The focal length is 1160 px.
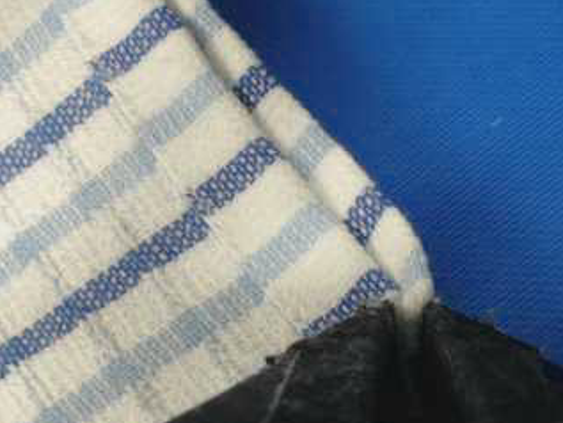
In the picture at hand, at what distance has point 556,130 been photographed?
20.1 centimetres

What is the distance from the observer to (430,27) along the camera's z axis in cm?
21.2

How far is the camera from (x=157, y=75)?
191 millimetres

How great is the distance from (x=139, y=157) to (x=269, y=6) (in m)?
0.046

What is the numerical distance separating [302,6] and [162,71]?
0.039 meters

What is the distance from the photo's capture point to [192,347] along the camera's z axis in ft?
0.606

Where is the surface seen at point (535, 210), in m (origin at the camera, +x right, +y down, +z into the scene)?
(0.044, 0.000, 0.197)

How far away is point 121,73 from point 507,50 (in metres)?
0.068

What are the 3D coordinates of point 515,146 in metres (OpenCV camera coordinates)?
(0.041, -0.011, 0.202)

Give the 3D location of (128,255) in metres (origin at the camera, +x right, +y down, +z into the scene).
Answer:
(-0.025, 0.007, 0.190)

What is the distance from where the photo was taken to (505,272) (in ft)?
0.638

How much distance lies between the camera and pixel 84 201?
0.634ft

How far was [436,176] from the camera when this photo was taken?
0.202 metres

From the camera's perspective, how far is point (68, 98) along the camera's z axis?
0.196 meters

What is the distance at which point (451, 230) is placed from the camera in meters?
0.199

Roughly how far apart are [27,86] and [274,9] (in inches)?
1.92

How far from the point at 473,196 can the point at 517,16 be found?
0.115 feet
